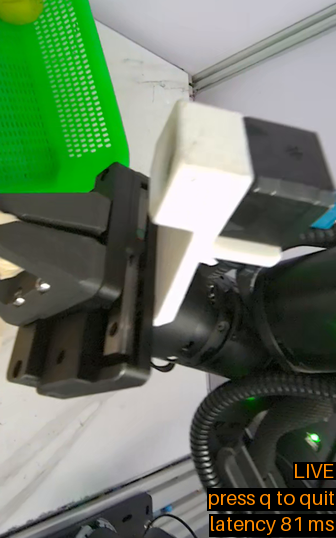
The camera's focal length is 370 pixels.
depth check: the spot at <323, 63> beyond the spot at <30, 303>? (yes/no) yes
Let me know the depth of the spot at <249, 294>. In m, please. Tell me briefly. Around 0.204 meters.
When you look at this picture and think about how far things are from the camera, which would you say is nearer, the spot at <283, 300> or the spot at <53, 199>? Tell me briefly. The spot at <53, 199> is closest.
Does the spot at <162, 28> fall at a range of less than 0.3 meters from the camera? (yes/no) no
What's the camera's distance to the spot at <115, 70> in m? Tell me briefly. Close to 0.596 meters.
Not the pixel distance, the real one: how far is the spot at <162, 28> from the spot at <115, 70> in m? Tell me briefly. My estimate is 0.131 meters.
